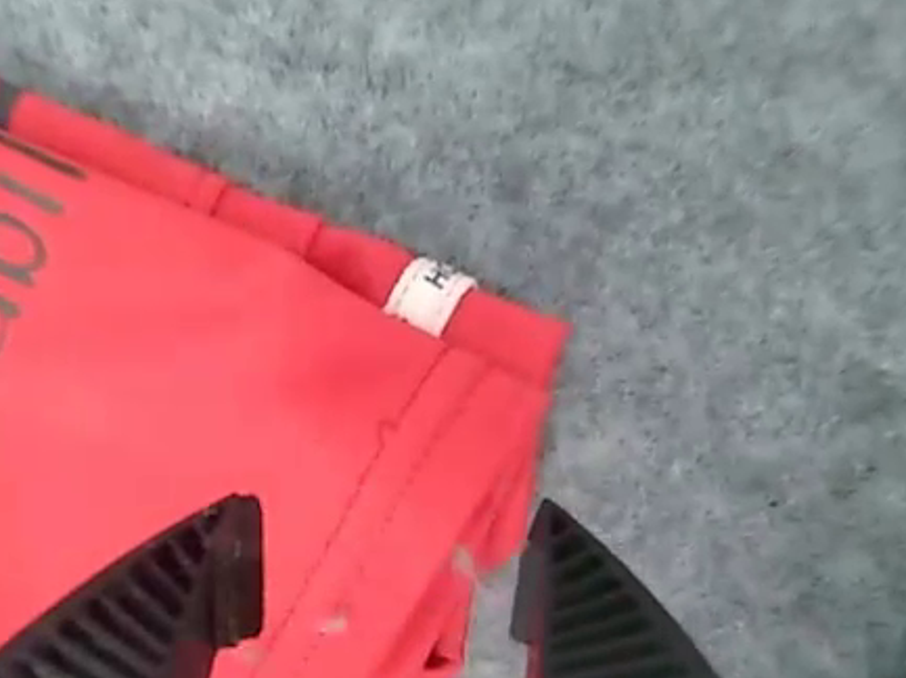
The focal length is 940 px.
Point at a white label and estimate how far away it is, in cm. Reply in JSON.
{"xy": [427, 294], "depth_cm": 16.0}
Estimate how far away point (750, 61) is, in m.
0.16
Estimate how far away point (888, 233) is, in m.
0.16
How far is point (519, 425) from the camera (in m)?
0.16
